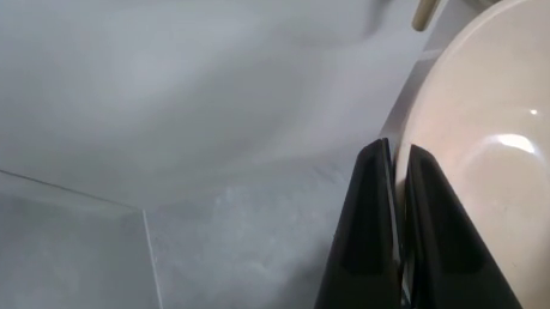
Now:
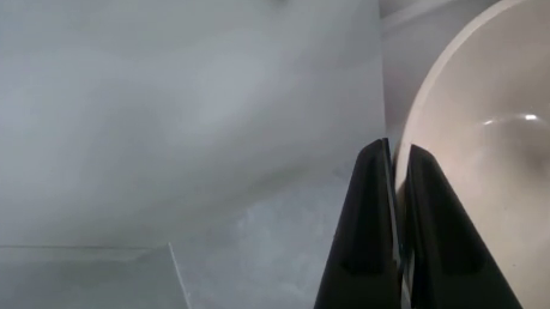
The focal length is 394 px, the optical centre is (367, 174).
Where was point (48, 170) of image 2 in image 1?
[127, 125]
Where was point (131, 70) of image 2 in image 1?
[245, 62]
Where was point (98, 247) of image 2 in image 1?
[99, 200]
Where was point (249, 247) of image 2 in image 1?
[224, 223]
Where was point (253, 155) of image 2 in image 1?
[270, 140]
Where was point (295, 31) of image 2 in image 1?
[362, 56]
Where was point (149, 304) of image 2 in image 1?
[125, 263]
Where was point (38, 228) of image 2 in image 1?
[75, 172]
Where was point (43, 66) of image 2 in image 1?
[196, 50]
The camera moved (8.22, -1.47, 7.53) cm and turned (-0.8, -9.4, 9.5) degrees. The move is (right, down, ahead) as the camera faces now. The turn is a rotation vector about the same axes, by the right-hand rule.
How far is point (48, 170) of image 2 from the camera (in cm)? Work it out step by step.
Match in image 1: (127, 125)
Lens distortion: small
With the camera's turn undone = (127, 125) rotated by (0.8, 9.4, -9.5) degrees = (203, 156)
Shift in x = 203 - 48 = 155 px
Pixels from centre = 203 - 367 = -164 px
Depth = (focal length * move right - pixels from centre * move ahead) / shift = (394 * 8.22 - (-164) * 7.53) / 155 = (3238.68 - (-1234.92)) / 155 = 4473.6 / 155 = 28.9 cm
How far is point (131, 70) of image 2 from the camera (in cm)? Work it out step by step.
Match in image 1: (245, 62)
Lens distortion: small
With the camera's turn undone = (245, 62) rotated by (0.8, 9.4, -9.5) degrees = (296, 76)
Shift in x = 296 - 131 = 165 px
Pixels from centre = 296 - 367 = -71 px
Depth = (focal length * move right - pixels from centre * move ahead) / shift = (394 * 8.22 - (-71) * 7.53) / 165 = (3238.68 - (-534.63)) / 165 = 3773.31 / 165 = 22.9 cm
